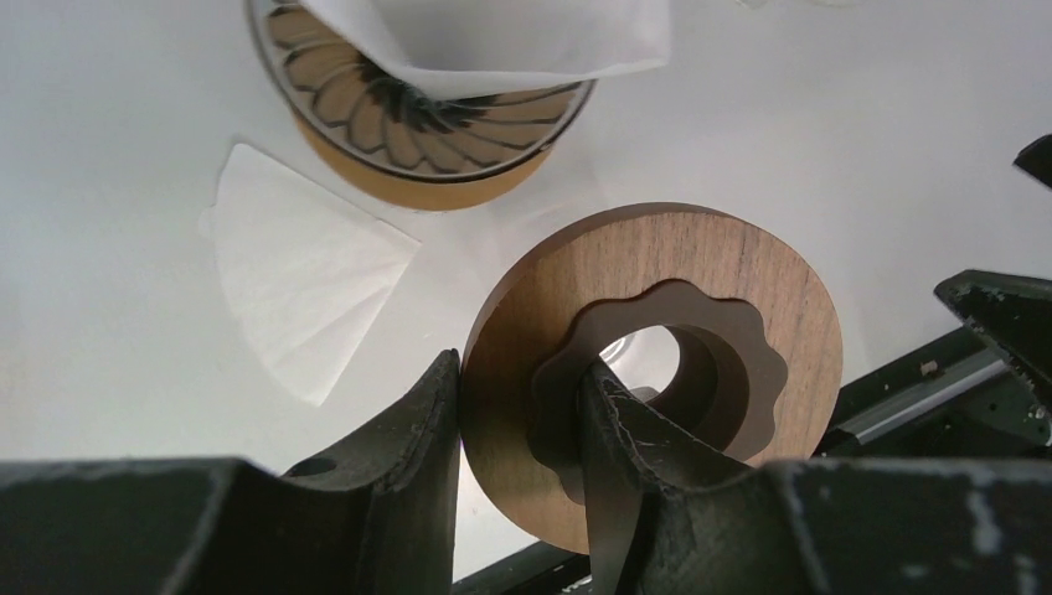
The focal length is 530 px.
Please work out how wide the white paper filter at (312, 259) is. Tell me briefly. The white paper filter at (312, 259): about 0.10 metres.
